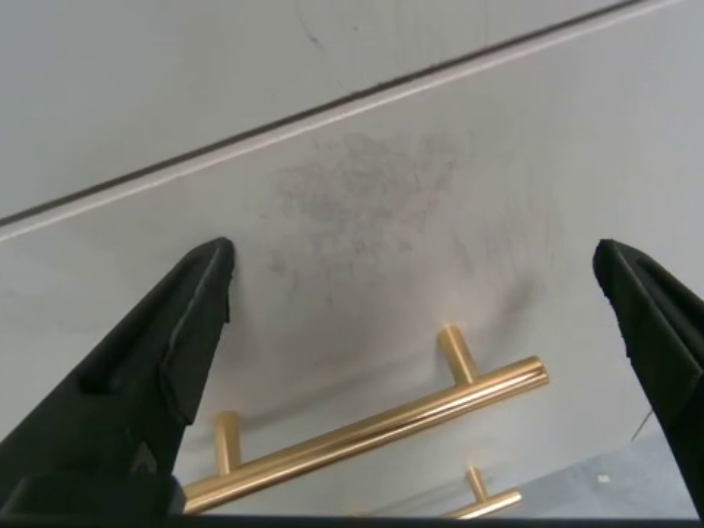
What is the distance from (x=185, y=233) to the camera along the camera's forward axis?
0.133 m

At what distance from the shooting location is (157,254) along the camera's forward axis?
0.443 feet

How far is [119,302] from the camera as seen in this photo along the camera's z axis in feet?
0.468

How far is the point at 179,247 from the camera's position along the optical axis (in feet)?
0.440

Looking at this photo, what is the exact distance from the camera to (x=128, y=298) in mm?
142
